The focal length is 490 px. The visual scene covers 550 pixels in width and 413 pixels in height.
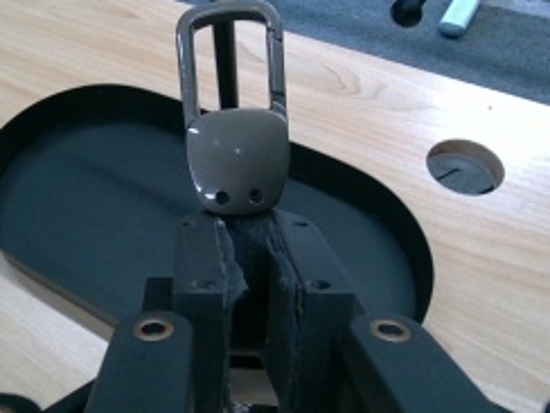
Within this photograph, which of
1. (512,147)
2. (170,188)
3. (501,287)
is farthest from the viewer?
(512,147)

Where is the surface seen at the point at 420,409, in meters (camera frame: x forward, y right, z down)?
(0.058, 0.016, 0.023)

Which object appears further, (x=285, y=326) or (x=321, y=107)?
(x=321, y=107)

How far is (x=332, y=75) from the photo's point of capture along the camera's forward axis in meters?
0.41

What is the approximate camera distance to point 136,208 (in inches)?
12.68

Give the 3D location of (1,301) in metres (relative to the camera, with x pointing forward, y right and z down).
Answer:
(0.279, -0.169, 0.058)

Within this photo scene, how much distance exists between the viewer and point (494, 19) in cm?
154.1

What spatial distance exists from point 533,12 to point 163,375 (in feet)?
5.83

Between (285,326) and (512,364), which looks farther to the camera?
(512,364)

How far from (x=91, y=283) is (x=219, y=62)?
0.15m

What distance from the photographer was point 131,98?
352 mm

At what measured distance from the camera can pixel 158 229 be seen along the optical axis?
31.3 cm

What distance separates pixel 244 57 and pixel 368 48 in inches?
44.08

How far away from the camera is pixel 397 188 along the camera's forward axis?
0.34 meters

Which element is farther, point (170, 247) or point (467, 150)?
point (467, 150)

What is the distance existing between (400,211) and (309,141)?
0.10 m

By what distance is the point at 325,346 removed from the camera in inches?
3.14

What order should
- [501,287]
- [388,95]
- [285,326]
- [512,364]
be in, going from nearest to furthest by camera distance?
1. [285,326]
2. [512,364]
3. [501,287]
4. [388,95]

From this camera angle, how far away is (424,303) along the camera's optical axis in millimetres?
273

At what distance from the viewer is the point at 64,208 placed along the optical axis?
31.9 centimetres

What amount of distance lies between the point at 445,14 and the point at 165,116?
52.32 inches

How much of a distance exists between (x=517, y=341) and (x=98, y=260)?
0.24 m

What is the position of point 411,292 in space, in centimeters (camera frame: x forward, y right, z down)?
(29.4, 7.7, 4.9)
